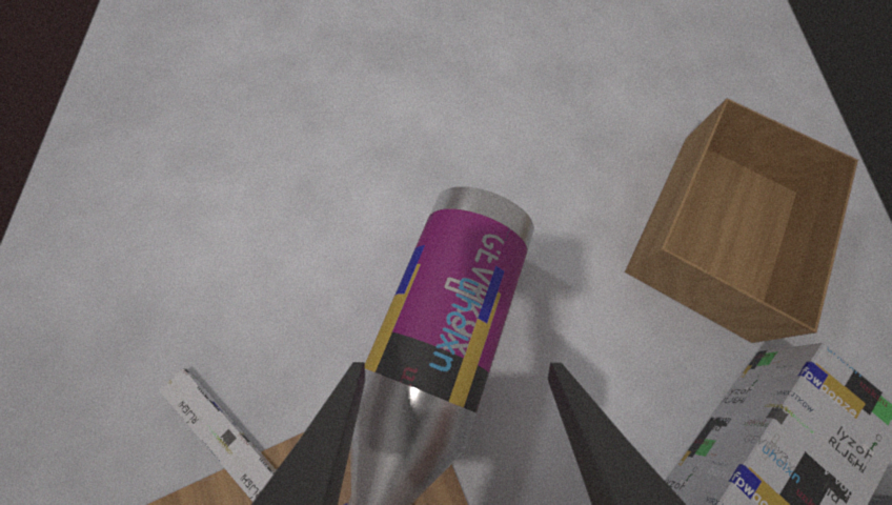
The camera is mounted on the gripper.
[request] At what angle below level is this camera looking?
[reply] 69°
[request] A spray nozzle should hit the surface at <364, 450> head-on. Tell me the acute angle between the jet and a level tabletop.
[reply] 48°
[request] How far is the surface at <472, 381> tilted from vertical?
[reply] 43°
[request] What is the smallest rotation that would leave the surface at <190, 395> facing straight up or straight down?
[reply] 0°
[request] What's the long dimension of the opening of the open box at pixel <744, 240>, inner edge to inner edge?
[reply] 132 mm
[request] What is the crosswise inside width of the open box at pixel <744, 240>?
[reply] 89 mm
